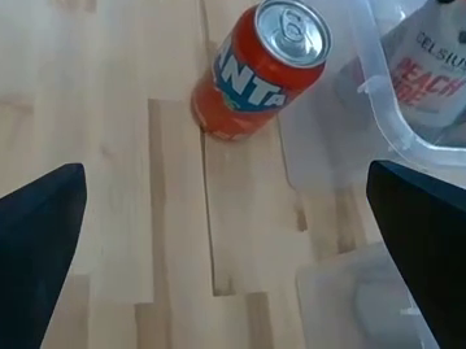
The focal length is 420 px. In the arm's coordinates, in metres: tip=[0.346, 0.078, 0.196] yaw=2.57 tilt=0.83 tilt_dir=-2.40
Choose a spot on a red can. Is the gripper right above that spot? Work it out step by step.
Red can: pixel (268, 65)
Spot straight below the gripper: (130, 263)
Error right in the image ≈ 0.062 m
Error up in the image ≈ 0.105 m
Image right, in the arm's axes = (cos(yaw), sin(yaw)) = (cos(2.57), sin(2.57)) = (-0.841, 0.541)
Image up, in the arm's axes = (-sin(yaw), cos(yaw)) = (-0.541, -0.841)
Move = error right × image right + error up × image up = 0.062 × (-0.841, 0.541) + 0.105 × (-0.541, -0.841) = (-0.109, -0.055) m
New position = tip + move = (0.346, 0.078) + (-0.109, -0.055) = (0.237, 0.023) m
Distance to move = √((-0.109)² + (-0.055)²) = 0.122 m
Lined up (within 0.02 m)? 0.122 ≥ 0.02, so no
